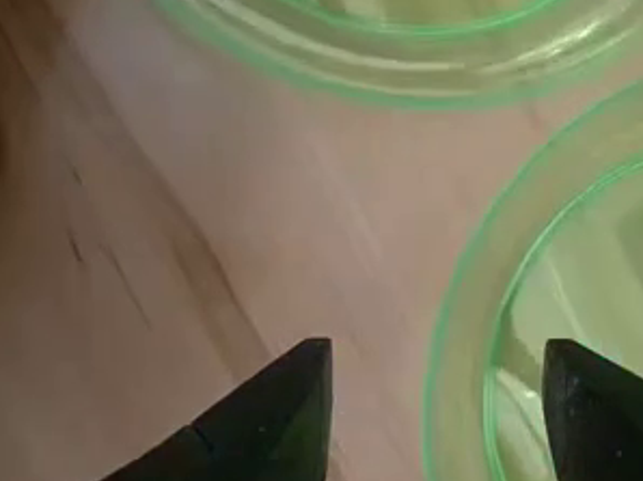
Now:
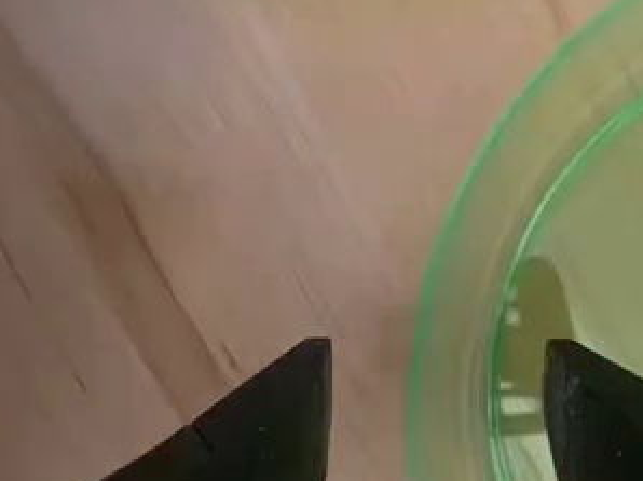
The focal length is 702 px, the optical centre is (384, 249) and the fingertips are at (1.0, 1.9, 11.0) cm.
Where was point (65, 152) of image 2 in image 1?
[177, 230]
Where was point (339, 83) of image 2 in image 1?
[375, 179]
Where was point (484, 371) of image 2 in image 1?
[483, 378]
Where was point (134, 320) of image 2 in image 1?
[225, 351]
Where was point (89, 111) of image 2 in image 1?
[195, 201]
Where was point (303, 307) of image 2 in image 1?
[347, 340]
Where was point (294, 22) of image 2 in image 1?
[343, 140]
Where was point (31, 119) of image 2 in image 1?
[154, 208]
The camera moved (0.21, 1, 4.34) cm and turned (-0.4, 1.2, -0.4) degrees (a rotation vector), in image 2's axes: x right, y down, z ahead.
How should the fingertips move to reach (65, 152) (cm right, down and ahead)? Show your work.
Match in image 1: (177, 230)
Lens distortion: small
Without the rotation = (177, 230) rotated by (0.4, -1.2, 0.4) degrees = (161, 223)
Parallax in x = 161 - 65 = 96 px
Pixels from centre = 161 - 384 = -223 px
Depth = (focal length * move right - pixels from centre * move ahead) / parallax = (702 * 0.21 - (-223) * 4.34) / 96 = (147.42 - (-967.82)) / 96 = 1115.24 / 96 = 11.6 cm
Right of the camera = (x - centre x) * depth / focal length = (65 - 384) * 11.6 / 702 = -5.3 cm
Down from the camera = (y - centre y) * depth / focal length = (152 - 249) * 11.6 / 702 = -1.6 cm
Offset = (right, down, depth) - fingertips = (-5.3, -1.6, 11.6) - (1.0, 1.9, 11.0) = (-6.3, -3.5, 0.6) cm
Between the fingers? no
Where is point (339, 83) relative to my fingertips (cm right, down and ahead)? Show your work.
Match in image 1: (375, 179)
Lens distortion: small
Without the rotation = (375, 179) rotated by (0.4, -1.2, 0.4) degrees = (361, 174)
Parallax in y = 174 - 83 = 91 px
Pixels from centre = 174 - 249 = -75 px
Depth = (focal length * move down - pixels from centre * move ahead) / parallax = (702 * 1 - (-75) * 4.34) / 91 = (702 - (-325.5)) / 91 = 1027.5 / 91 = 11.3 cm
Right of the camera = (x - centre x) * depth / focal length = (339 - 384) * 11.3 / 702 = -0.7 cm
Down from the camera = (y - centre y) * depth / focal length = (83 - 249) * 11.3 / 702 = -2.7 cm
Offset = (right, down, depth) - fingertips = (-0.7, -2.7, 11.3) - (1.0, 1.9, 11.0) = (-1.7, -4.6, 0.3) cm
Between the fingers? no
